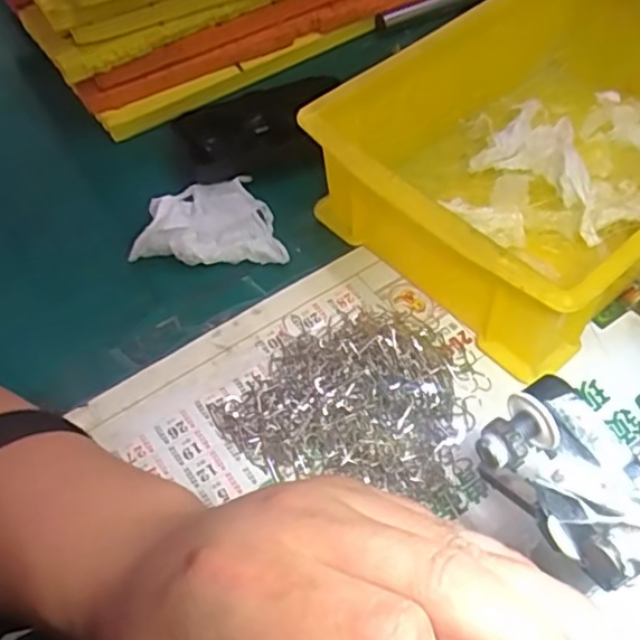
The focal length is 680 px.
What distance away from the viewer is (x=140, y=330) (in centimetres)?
37.7

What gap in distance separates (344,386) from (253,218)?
126mm

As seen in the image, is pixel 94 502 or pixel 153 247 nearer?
pixel 94 502

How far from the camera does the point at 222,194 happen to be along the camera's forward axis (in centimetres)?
42.4

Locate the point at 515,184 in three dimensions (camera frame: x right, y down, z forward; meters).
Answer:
(0.114, -0.078, 0.402)

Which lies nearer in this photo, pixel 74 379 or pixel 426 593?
pixel 426 593

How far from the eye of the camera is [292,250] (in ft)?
1.33

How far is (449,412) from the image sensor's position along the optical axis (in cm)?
33.3

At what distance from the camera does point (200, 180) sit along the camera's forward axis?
0.42 meters

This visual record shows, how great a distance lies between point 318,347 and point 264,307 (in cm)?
4.4

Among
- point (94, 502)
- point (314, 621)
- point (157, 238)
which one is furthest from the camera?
point (157, 238)

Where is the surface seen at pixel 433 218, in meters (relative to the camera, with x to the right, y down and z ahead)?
(0.052, -0.045, 0.315)

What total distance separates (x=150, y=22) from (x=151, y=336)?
8.03 inches

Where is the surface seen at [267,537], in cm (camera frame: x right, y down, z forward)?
(-1.2, 5.1, 15.5)

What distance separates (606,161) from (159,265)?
0.873 ft

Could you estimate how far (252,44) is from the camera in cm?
49.3

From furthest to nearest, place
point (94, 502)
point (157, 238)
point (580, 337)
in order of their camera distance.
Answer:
point (157, 238) > point (580, 337) > point (94, 502)

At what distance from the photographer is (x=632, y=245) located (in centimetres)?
30.1

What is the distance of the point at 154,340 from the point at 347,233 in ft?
0.41

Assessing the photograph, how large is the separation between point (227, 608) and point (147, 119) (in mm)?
389

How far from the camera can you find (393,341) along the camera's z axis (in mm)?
348

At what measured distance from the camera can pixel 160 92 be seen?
471 millimetres

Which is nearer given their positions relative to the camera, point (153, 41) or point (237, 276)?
point (237, 276)
